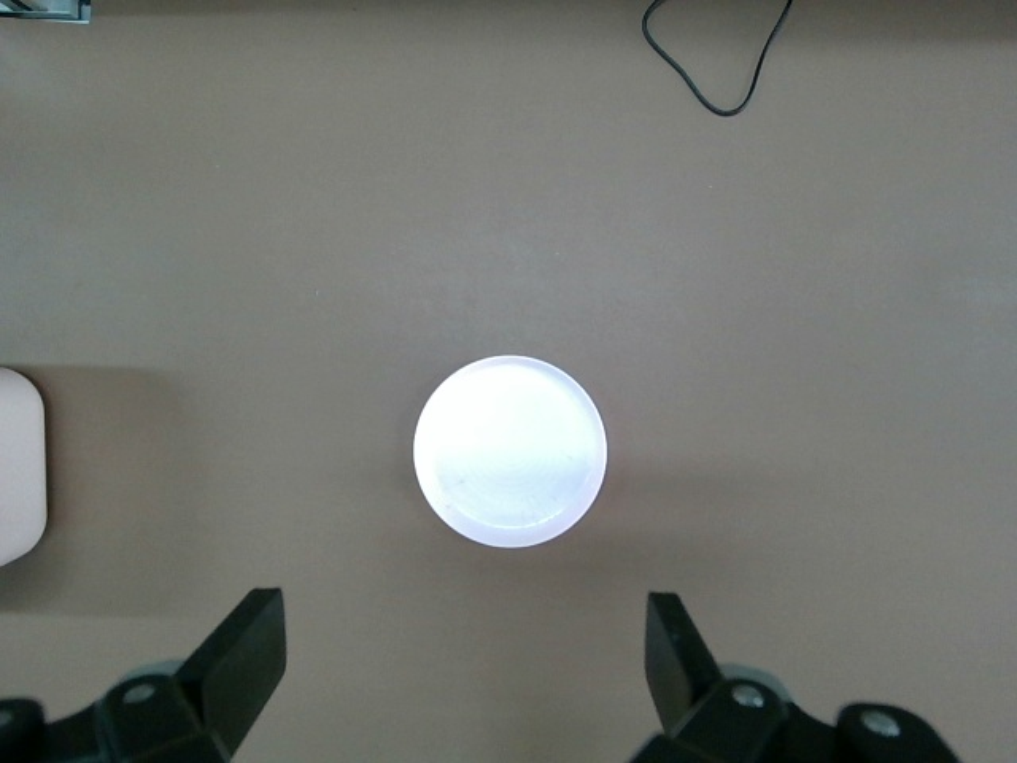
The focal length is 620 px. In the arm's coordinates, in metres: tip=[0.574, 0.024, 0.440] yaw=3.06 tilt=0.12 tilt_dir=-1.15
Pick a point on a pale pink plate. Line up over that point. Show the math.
Pale pink plate: at (510, 452)
Spot straight below the gripper: (523, 440)
Error right in the picture ≈ -0.013 m
Error up in the picture ≈ -0.012 m
Picture right, in the arm's axes = (cos(yaw), sin(yaw)) = (cos(3.06), sin(3.06)) = (-0.997, 0.082)
Picture up, in the arm's axes = (-sin(yaw), cos(yaw)) = (-0.082, -0.997)
Move = error right · picture right + error up · picture up = -0.013 · (-0.997, 0.082) + (-0.012) · (-0.082, -0.997) = (0.014, 0.011) m
Goal = tip + move = (0.574, 0.024) + (0.014, 0.011) = (0.588, 0.035) m
Distance to move = √(0.014² + 0.011²) = 0.018 m
Lined up already (within 0.02 m)? 0.018 < 0.02, so yes
